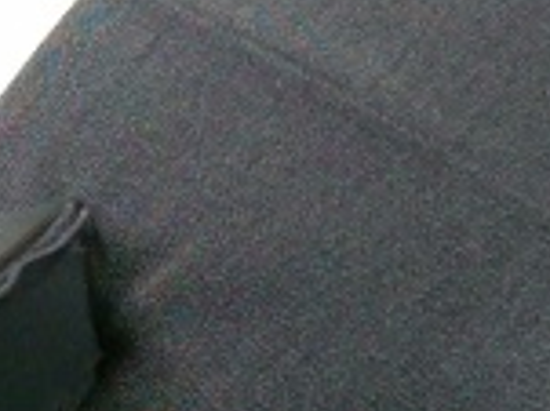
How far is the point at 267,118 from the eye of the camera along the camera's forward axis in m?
0.120

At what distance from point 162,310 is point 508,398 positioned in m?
0.046

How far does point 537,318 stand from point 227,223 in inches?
1.72

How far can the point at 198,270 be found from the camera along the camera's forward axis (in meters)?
0.109

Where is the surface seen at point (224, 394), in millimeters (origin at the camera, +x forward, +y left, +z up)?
(100, 6, -23)

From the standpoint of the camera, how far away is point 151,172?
119mm

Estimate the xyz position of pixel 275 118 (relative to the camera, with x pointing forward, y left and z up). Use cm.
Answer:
(12.0, 0.0, 1.3)

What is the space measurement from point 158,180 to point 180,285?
18 millimetres

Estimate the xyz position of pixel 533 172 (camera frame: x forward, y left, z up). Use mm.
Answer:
(112, -38, 5)

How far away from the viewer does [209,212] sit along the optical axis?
0.113 metres

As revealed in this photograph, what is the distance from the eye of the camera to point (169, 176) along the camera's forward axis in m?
0.118

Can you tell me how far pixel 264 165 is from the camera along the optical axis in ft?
0.379

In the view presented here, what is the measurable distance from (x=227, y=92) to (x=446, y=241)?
42 mm

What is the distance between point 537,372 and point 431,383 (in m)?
0.013

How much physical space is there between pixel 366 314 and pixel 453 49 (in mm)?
50

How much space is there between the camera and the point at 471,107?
119 millimetres

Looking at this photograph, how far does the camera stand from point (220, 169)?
0.117 m

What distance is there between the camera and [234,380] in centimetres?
10.0
